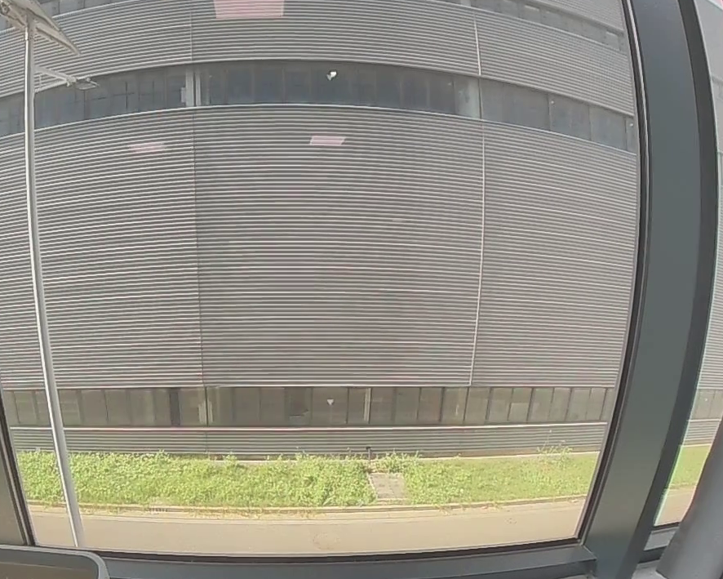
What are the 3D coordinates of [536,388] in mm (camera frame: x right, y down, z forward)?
(258, 131, 613)

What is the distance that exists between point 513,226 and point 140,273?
0.50 meters

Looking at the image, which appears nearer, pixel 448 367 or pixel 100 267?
pixel 100 267

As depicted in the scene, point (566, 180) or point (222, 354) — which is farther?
point (566, 180)

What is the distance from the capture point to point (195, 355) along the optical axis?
19.46 inches

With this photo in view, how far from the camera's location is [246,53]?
533 mm

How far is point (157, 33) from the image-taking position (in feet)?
1.71

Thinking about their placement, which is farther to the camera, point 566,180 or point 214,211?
point 566,180

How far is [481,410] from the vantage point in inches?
23.35

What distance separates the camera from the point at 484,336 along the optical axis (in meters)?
0.58

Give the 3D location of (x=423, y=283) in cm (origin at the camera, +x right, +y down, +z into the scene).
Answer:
(8.0, -0.8, 56.8)

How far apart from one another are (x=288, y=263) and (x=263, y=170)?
11.8 centimetres

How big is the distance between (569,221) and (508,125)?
0.16 meters

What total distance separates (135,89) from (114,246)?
210 mm

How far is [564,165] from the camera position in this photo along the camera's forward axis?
0.64m

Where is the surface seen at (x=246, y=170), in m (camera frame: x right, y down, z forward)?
(-0.132, -0.149, 0.515)

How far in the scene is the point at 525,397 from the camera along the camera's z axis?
24.06 inches

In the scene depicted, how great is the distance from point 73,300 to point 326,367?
33.9cm

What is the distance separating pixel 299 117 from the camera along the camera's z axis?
1.789ft

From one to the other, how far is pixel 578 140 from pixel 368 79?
32.2cm

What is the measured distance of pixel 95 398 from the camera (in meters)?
0.47
